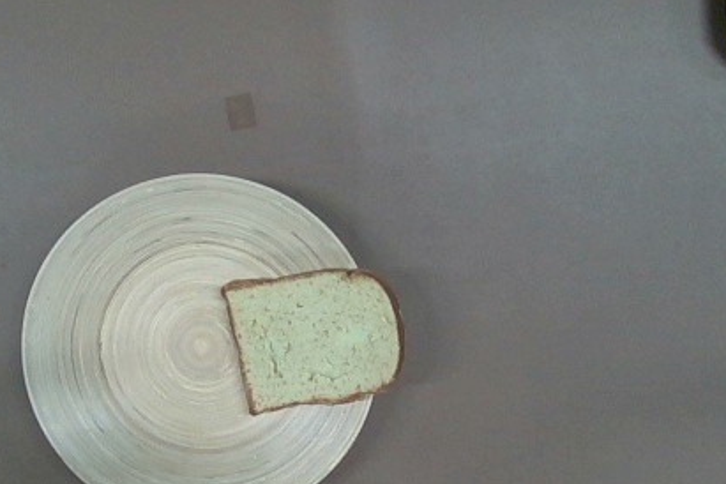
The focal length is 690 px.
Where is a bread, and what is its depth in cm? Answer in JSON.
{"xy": [317, 334], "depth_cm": 56.2}
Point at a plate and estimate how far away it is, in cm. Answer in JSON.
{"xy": [128, 352], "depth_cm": 60.5}
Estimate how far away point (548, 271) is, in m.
0.60
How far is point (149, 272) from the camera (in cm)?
59.7
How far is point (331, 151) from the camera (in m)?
0.60
